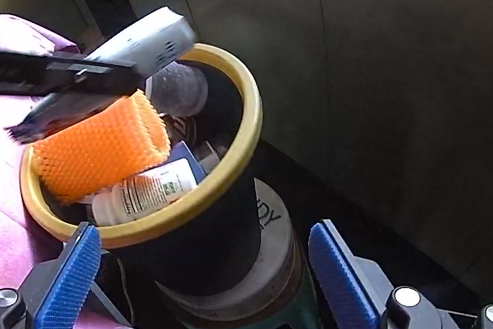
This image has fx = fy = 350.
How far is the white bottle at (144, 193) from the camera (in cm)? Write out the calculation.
Physical size ≈ 9.0 cm
Opposite edges: (93, 214), (193, 174)
Size in the image = sqrt((193 - 93)^2 + (214 - 174)^2) = 108 px
Depth = focal length * physical size / size in the image = 350 * 9.0 / 108 = 29.2 cm
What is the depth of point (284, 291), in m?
0.486
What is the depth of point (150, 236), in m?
0.236
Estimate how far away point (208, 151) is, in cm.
37.6
